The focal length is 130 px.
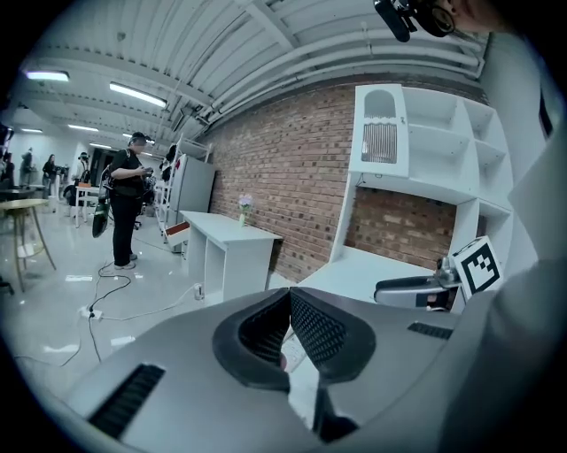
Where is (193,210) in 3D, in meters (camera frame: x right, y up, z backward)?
(-1.406, 0.216, -1.816)

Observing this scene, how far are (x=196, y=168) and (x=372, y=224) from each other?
227.3 cm

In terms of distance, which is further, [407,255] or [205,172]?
[205,172]

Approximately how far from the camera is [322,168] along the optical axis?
1.054 meters

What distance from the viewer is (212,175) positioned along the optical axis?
6.355 ft

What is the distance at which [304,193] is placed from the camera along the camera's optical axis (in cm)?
114.5

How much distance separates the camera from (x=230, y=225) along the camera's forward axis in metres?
1.283

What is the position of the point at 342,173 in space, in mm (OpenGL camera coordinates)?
(443, 393, -963)

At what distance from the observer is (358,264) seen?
74.0 centimetres

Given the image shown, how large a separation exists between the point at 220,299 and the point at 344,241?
115.2cm

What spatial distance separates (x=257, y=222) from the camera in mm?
1443

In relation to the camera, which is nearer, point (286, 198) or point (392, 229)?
point (392, 229)

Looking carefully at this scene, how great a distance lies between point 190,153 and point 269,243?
2.515 metres

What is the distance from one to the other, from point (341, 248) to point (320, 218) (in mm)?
305

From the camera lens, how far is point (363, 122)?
583 millimetres

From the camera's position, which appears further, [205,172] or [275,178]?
[205,172]

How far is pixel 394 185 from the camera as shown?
621mm
